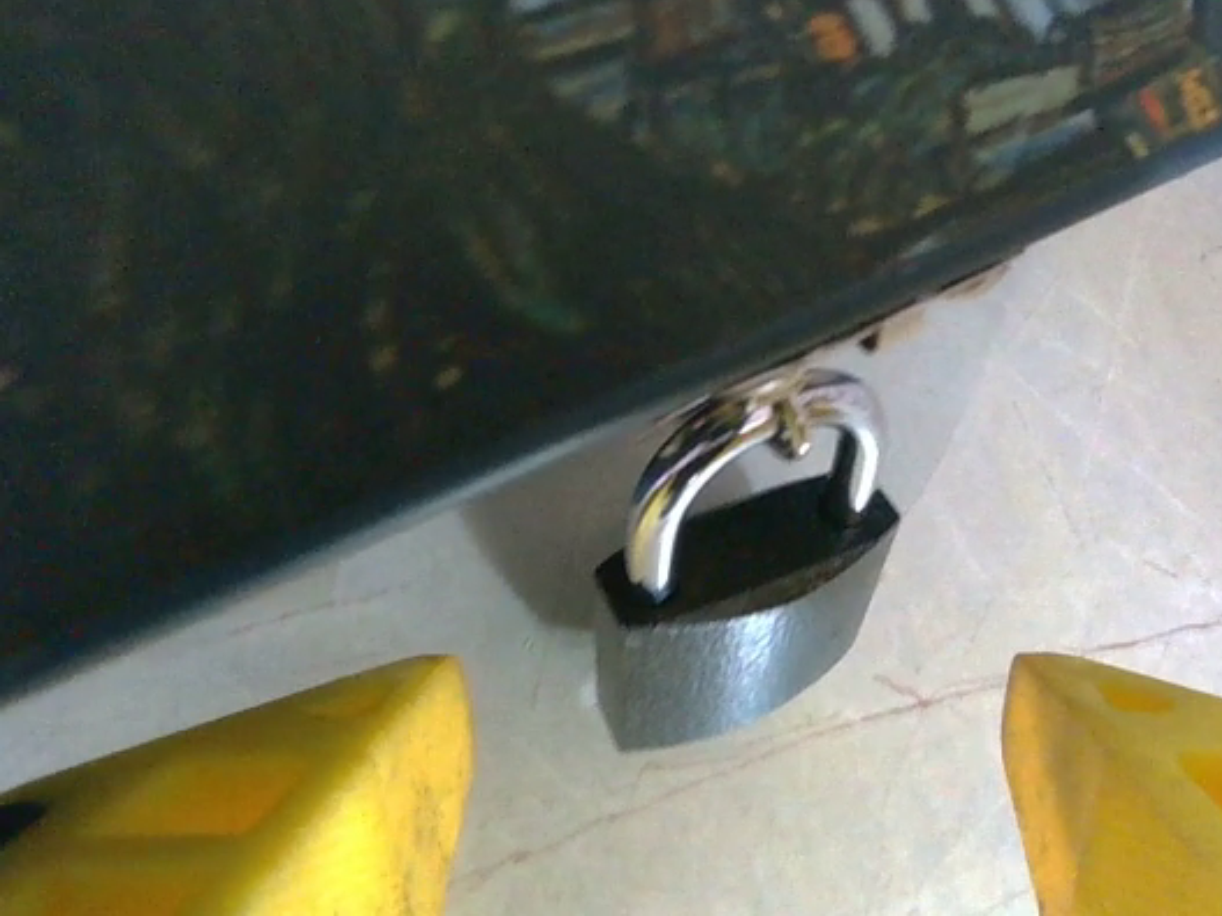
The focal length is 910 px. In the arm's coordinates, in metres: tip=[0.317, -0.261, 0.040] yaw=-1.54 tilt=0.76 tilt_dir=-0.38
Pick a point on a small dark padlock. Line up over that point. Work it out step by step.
Small dark padlock: at (743, 592)
Going straight down, the gripper lands at: (736, 707)
Gap right in the picture ≈ -0.002 m
Gap up in the picture ≈ 0.012 m
Picture right, in the arm's axes = (cos(yaw), sin(yaw)) = (cos(-1.54), sin(-1.54)) = (0.031, -1.000)
Picture up, in the arm's axes = (-sin(yaw), cos(yaw)) = (1.000, 0.031)
Move = gap right * picture right + gap up * picture up = -0.002 * (0.031, -1.000) + 0.012 * (1.000, 0.031) = (0.012, 0.002) m
New position = tip + move = (0.317, -0.261) + (0.012, 0.002) = (0.329, -0.259) m
Length of the move = sqrt(0.012^2 + 0.002^2) = 0.012 m
Lined up before moving (within 0.02 m)? 0.012 < 0.02, so yes
